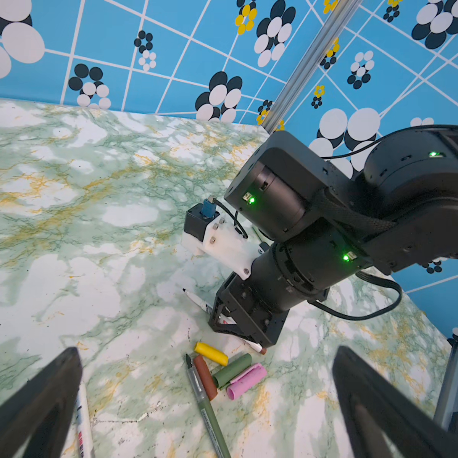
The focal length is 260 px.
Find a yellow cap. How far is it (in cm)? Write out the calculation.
Position in the image: (203, 349)
Opposite edges: (195, 345), (228, 361)
Span in the image = sqrt((228 - 195)^2 + (361 - 345)^2) = 37 px
Physical span: about 4.2 cm
Depth = focal length * physical span / span in the image = 260 * 4.2 / 37 = 29.5 cm
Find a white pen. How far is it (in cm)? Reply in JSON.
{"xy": [193, 296], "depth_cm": 33.8}
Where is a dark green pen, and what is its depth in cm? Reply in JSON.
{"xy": [203, 403], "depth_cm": 26.5}
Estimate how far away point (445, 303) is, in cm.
59.0
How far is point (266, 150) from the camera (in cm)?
18.4
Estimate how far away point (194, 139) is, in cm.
59.2
